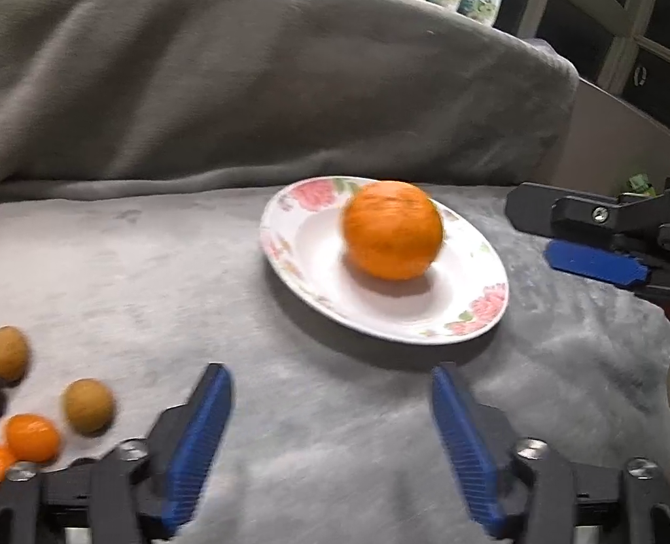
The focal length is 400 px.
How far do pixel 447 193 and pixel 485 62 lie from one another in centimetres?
15.5

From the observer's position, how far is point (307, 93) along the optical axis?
0.318m

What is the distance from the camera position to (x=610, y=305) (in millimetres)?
339

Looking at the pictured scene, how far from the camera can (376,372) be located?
226mm

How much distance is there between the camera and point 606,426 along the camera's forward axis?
0.718 feet

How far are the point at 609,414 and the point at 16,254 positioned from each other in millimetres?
438

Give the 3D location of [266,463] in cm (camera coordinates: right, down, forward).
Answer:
(-3.2, 8.9, 17.1)

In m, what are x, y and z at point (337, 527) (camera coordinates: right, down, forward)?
(0.001, 0.112, 0.151)

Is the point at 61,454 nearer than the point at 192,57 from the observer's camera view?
Yes

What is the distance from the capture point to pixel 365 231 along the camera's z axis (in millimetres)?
256

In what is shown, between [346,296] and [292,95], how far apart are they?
0.177 metres

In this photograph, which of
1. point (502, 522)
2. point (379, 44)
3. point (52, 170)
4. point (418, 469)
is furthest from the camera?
point (379, 44)

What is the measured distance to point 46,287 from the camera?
8.20 inches

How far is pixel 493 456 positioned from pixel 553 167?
58.5 centimetres

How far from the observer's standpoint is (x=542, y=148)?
478mm

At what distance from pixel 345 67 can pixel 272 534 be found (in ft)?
1.106

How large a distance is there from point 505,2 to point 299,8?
52.60 inches

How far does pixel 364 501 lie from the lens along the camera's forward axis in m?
0.164

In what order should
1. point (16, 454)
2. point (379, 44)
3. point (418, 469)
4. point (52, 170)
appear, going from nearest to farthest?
1. point (16, 454)
2. point (418, 469)
3. point (52, 170)
4. point (379, 44)

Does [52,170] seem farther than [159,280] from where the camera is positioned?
Yes

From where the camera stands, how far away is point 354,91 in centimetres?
33.7

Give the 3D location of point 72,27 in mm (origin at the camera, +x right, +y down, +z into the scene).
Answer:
(-182, -169, 197)

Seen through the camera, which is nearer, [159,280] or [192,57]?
[159,280]
